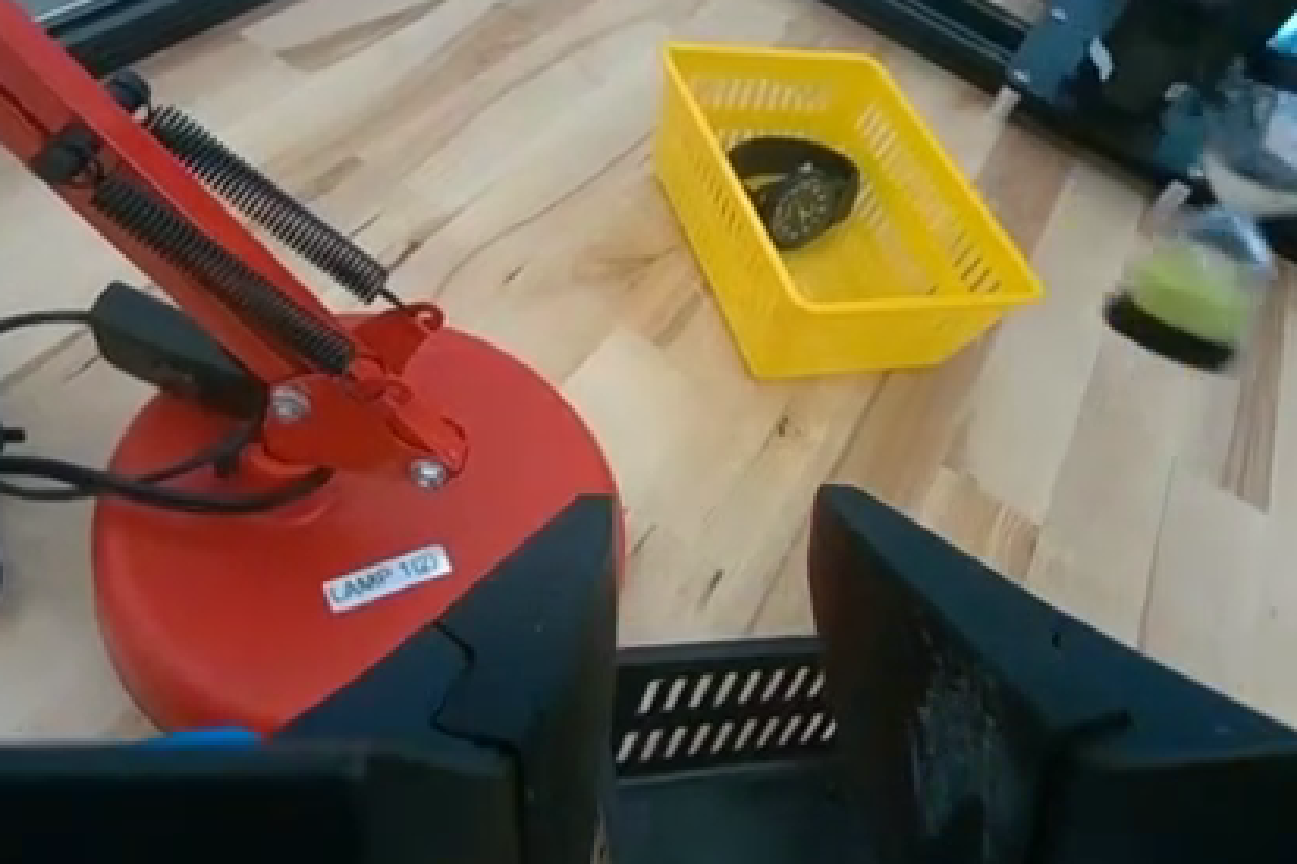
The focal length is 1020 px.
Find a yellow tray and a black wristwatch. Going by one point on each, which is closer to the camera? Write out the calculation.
Yellow tray: at (846, 306), depth ≈ 35.3 cm
Black wristwatch: at (796, 174), depth ≈ 42.6 cm
Comparison: 35.3 < 42.6
Answer: yellow tray
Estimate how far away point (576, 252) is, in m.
0.414
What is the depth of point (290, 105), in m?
0.425
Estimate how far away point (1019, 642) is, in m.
0.070
